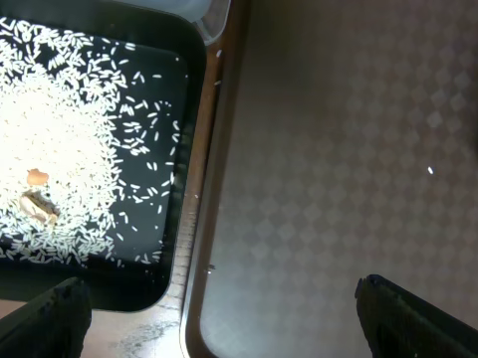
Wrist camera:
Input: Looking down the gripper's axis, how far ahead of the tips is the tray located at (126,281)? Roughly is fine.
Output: 11 cm
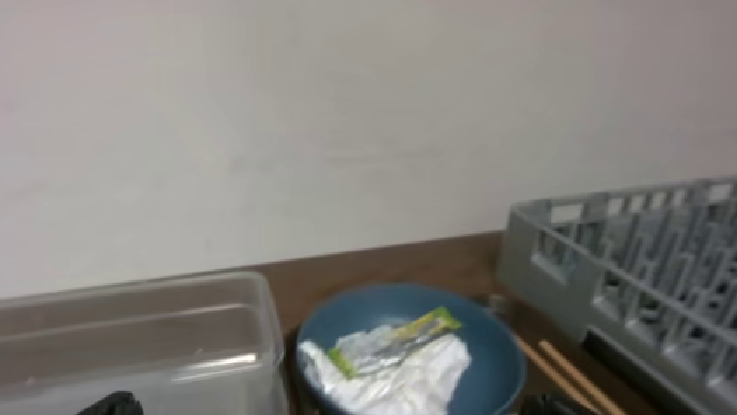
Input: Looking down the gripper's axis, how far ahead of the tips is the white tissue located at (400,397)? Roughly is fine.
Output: 23 cm
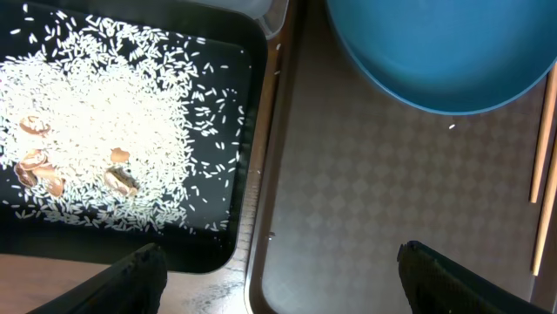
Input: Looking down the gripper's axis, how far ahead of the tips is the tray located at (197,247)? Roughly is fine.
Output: 11 cm
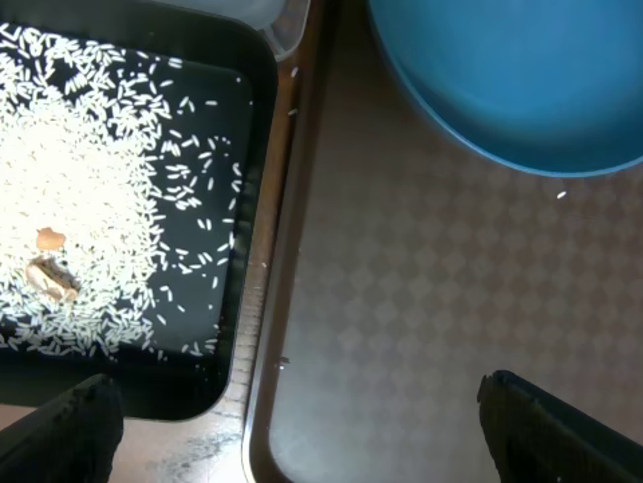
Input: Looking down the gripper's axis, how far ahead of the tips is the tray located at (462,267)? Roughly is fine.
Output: 15 cm
